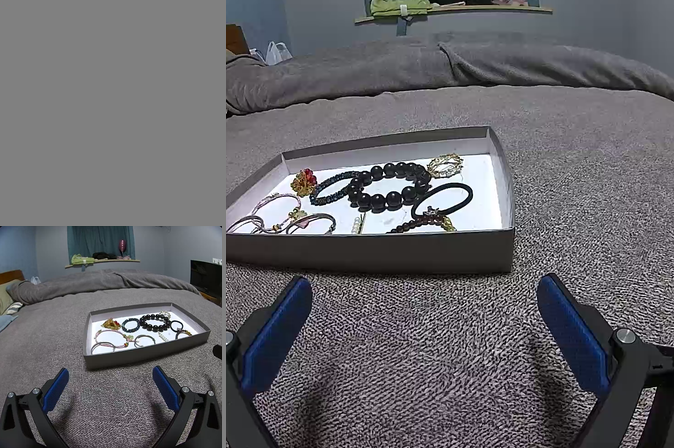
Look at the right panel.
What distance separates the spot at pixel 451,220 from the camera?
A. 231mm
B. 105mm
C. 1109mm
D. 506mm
A

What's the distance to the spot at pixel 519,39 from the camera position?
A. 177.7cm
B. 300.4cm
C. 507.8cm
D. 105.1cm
D

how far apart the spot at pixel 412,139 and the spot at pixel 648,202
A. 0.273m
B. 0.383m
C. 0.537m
A

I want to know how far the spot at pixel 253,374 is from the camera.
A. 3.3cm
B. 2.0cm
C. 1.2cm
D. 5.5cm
D

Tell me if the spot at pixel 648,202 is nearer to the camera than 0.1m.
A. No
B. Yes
A

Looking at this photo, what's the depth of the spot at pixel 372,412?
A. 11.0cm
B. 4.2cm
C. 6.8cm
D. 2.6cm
A

